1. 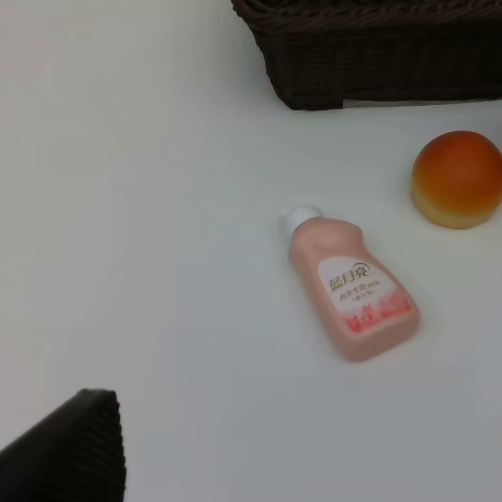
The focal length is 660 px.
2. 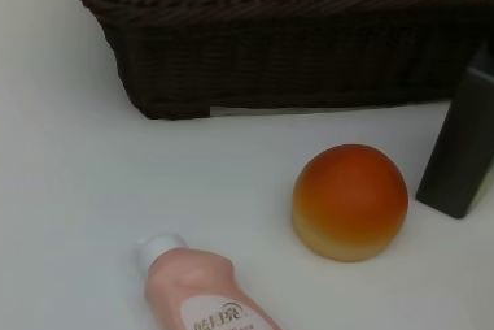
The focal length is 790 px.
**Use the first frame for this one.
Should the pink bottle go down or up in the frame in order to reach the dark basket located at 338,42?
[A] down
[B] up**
B

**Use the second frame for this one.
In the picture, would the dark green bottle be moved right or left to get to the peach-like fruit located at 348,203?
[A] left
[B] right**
A

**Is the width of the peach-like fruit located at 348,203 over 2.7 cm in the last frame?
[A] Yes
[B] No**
A

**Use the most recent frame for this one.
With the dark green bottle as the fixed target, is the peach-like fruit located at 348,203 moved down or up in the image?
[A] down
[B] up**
B

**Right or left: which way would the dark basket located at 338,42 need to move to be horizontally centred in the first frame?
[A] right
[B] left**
B

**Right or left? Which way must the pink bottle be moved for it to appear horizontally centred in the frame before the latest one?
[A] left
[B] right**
A

